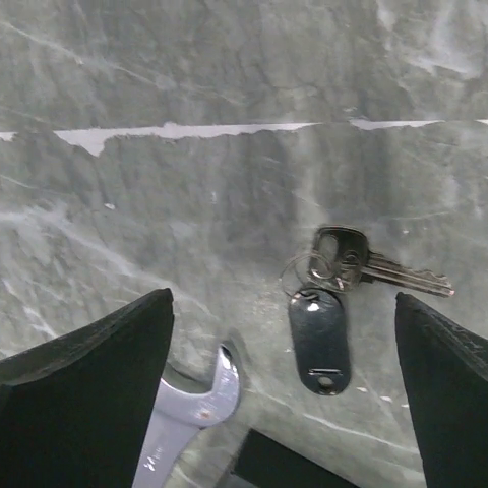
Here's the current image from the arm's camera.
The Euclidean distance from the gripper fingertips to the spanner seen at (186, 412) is 8.1 centimetres.
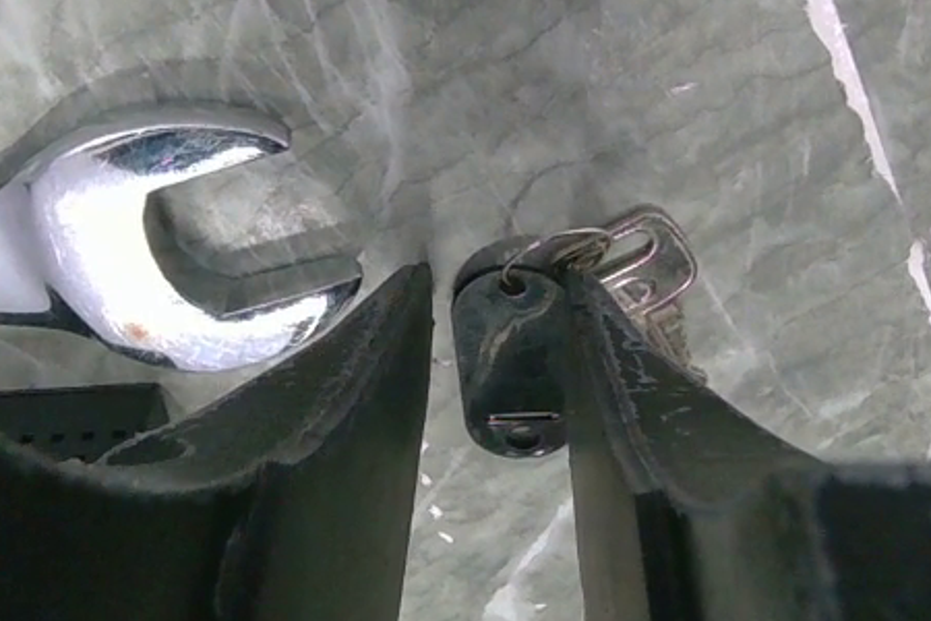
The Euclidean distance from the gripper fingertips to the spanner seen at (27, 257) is 7.2 centimetres.
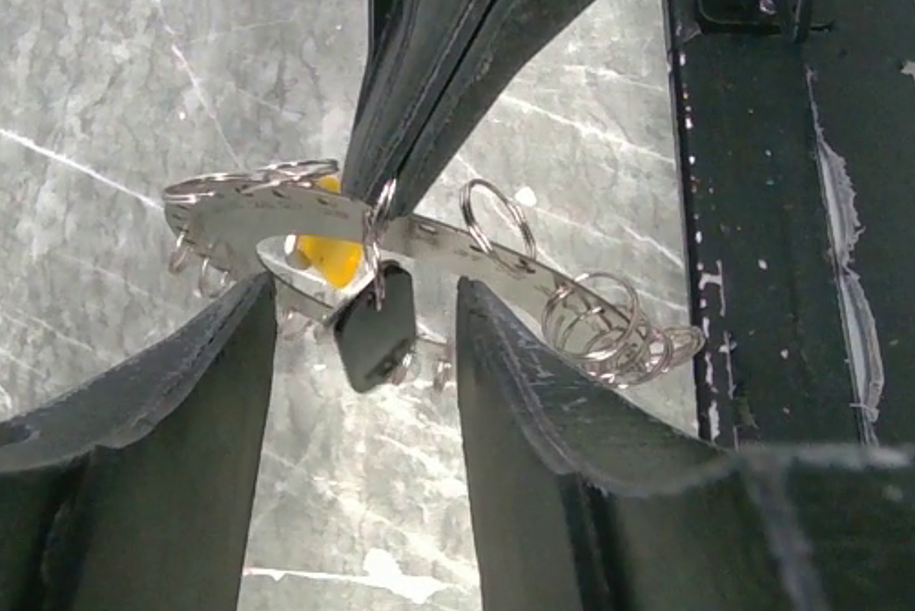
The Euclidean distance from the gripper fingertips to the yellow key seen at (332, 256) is 2.5 centimetres.
